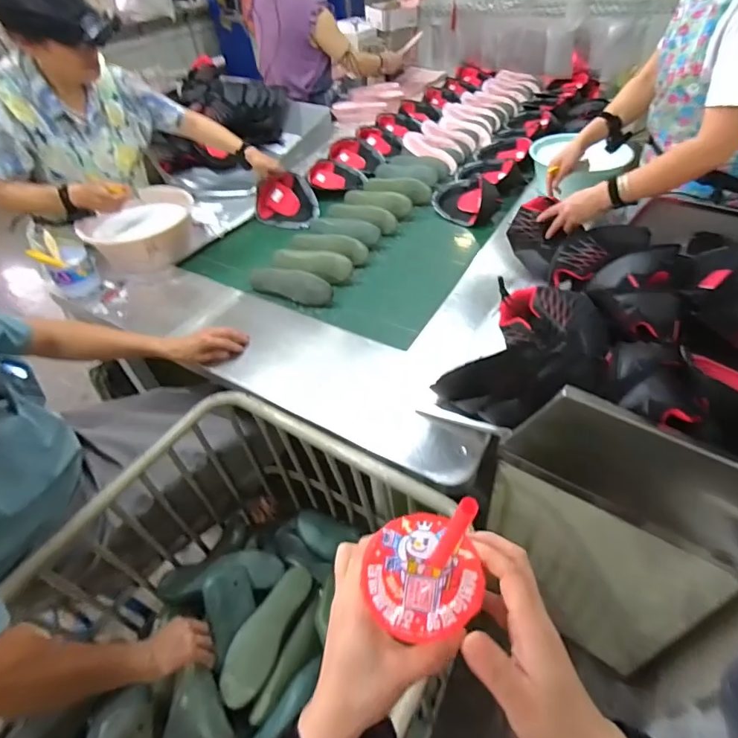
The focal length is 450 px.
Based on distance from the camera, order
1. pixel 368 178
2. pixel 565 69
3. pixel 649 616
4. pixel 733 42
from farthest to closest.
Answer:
1. pixel 565 69
2. pixel 368 178
3. pixel 649 616
4. pixel 733 42

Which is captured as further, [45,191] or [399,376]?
[45,191]

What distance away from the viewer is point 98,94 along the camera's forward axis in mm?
1220

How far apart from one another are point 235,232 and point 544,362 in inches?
44.45

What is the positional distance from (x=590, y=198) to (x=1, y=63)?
1472 mm

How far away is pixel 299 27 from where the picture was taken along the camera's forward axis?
1.73 metres

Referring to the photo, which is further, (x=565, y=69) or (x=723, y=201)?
(x=565, y=69)

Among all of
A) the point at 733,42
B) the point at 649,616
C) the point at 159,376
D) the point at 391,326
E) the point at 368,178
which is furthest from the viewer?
the point at 368,178

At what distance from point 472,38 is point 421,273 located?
185.1 cm

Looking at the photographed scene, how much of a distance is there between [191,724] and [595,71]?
9.189ft

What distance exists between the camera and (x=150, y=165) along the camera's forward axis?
150.1cm

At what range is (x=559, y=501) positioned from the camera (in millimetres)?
851

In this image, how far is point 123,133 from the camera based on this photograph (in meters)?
1.32

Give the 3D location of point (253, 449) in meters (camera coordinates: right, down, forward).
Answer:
(-0.261, 0.176, 1.093)

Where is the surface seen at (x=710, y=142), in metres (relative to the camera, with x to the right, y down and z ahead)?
(0.663, -0.440, 0.789)

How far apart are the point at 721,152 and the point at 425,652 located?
100.4cm

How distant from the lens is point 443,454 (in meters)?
0.83

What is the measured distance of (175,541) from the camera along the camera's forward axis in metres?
1.11

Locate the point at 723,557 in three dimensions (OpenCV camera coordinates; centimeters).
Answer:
(54.2, 28.2, 69.5)

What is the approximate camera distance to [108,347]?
3.399 feet

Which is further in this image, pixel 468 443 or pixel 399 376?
pixel 399 376

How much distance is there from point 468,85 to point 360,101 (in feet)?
1.97

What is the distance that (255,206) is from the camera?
1546 mm
